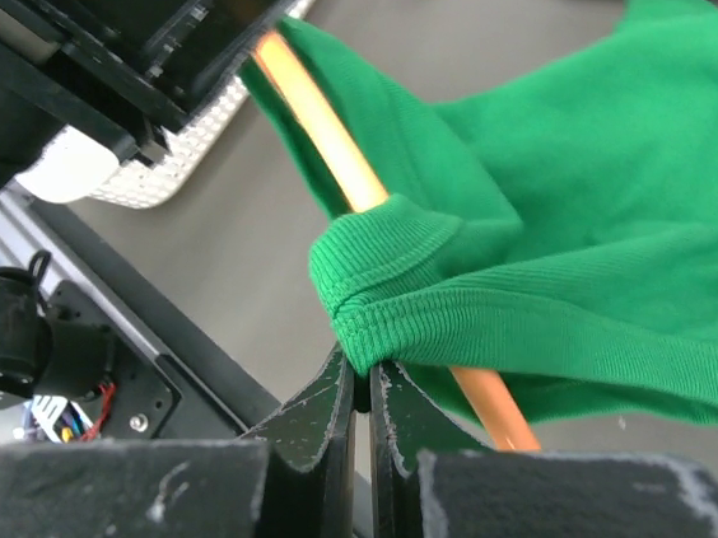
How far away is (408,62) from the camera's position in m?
0.401

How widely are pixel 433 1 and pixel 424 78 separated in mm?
72

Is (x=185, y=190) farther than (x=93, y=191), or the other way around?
(x=185, y=190)

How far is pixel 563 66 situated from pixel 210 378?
339 millimetres

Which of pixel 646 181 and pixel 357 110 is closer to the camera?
pixel 357 110

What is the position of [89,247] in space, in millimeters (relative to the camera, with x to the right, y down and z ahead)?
(-271, -22, 510)

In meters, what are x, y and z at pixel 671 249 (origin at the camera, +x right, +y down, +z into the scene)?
(0.152, -0.009, 0.236)

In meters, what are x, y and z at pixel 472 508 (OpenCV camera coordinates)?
(0.007, 0.015, 0.030)

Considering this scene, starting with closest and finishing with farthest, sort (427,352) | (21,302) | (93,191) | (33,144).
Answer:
(427,352) < (33,144) < (21,302) < (93,191)

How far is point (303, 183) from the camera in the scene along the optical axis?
412mm

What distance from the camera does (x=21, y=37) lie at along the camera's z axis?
0.155 m

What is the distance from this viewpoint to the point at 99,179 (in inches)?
15.36

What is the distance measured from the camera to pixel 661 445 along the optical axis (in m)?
0.260

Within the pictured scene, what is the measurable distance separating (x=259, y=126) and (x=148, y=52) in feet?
0.910

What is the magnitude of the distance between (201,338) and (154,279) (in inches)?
3.23

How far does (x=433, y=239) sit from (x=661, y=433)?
201 millimetres

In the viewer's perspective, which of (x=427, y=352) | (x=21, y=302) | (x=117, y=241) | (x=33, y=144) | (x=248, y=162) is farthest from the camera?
(x=117, y=241)

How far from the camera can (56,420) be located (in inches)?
17.87

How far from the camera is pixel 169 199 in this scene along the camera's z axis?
18.67 inches

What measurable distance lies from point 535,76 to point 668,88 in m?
0.078

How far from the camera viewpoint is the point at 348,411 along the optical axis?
3.67 inches

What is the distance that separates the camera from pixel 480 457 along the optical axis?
0.032m
